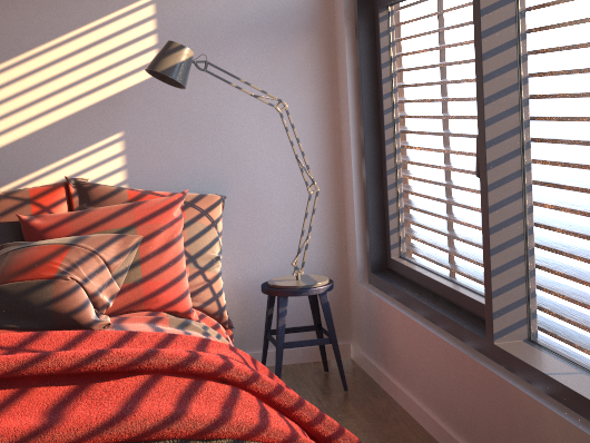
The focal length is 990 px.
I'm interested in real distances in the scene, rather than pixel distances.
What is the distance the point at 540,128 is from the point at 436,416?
1.26 meters

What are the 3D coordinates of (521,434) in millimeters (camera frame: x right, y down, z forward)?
(681, 643, 3048)

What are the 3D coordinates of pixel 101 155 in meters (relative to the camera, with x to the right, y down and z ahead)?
(-0.93, -0.32, 4.70)

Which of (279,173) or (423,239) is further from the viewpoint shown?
(279,173)

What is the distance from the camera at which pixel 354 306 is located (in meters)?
4.95

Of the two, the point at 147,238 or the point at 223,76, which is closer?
the point at 147,238

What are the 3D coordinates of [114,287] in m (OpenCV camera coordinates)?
(-0.72, 0.26, 3.91)

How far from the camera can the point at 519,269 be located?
3.33 metres

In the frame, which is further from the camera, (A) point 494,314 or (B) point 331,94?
(B) point 331,94

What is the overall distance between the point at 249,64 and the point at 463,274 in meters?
1.58

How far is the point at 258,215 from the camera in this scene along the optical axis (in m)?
4.89

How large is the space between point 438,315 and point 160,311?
1.10m

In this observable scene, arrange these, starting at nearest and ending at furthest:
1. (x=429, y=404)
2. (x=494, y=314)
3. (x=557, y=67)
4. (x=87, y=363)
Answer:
(x=87, y=363)
(x=557, y=67)
(x=494, y=314)
(x=429, y=404)

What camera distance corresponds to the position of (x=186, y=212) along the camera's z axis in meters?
4.50

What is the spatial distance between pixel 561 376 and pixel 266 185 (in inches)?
88.3

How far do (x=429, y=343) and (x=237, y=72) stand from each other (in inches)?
67.7

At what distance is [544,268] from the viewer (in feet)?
10.5

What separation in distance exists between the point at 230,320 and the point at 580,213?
2.35 meters

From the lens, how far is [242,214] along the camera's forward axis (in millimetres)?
4872

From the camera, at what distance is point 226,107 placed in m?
4.80

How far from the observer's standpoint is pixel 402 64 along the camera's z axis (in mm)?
4435

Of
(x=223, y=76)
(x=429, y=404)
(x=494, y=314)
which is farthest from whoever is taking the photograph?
(x=223, y=76)

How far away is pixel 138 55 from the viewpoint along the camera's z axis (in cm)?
468
